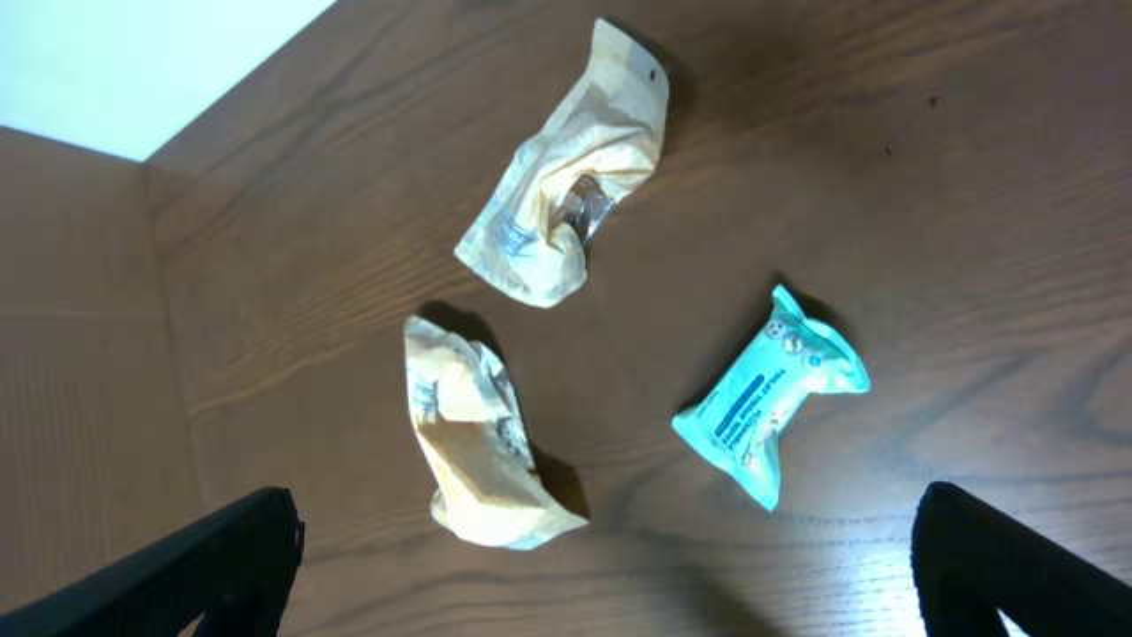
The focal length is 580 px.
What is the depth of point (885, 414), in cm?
36.4
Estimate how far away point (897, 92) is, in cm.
36.7
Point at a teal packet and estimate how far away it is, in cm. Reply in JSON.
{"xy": [800, 361], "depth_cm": 34.4}
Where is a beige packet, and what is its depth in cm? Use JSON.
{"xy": [492, 503], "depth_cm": 42.7}
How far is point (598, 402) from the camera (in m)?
0.451
